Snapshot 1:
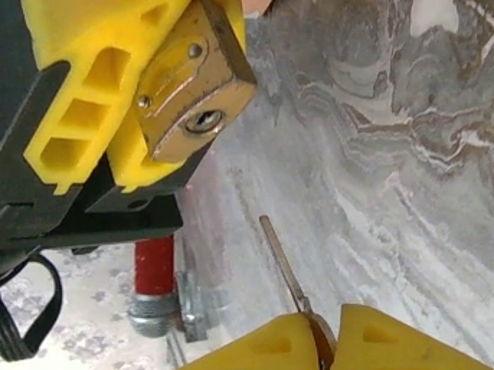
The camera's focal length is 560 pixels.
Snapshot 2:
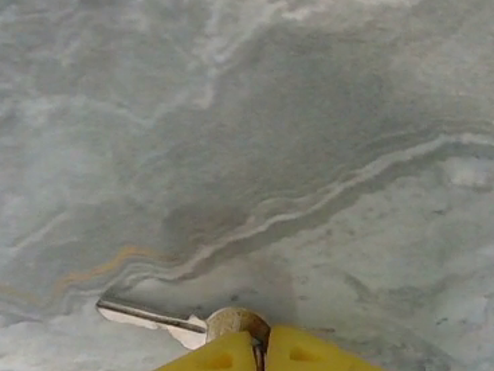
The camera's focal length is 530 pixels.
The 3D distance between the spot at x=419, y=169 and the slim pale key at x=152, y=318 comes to 2.2 inches.
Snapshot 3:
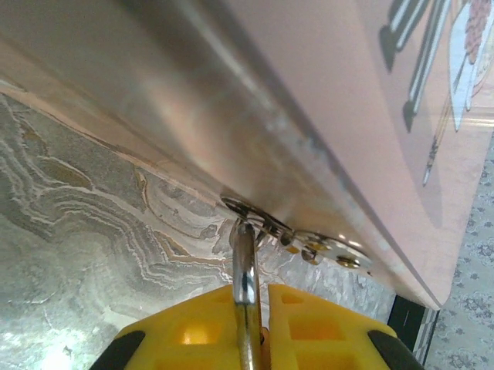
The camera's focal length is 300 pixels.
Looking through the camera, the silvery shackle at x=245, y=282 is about 2.5 inches away.
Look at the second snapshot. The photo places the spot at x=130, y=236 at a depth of 3.8 inches.
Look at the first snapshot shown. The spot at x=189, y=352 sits 22.9 inches from the camera.
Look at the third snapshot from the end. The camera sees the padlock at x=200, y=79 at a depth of 4.8 inches.
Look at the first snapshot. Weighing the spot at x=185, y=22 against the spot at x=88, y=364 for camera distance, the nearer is the spot at x=185, y=22.
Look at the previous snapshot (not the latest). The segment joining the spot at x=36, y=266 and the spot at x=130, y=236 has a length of 0.8 inches.
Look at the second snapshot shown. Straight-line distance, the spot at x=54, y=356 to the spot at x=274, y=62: 2.8 inches.
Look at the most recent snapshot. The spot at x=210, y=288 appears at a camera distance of 5.8 inches.
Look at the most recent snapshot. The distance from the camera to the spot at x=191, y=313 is 2.8 inches.
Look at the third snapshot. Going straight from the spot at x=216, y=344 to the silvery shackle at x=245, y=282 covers 0.5 inches.
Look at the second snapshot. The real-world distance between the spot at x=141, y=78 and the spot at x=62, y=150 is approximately 0.8 inches.
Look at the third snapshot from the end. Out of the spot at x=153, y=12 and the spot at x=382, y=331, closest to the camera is the spot at x=382, y=331.
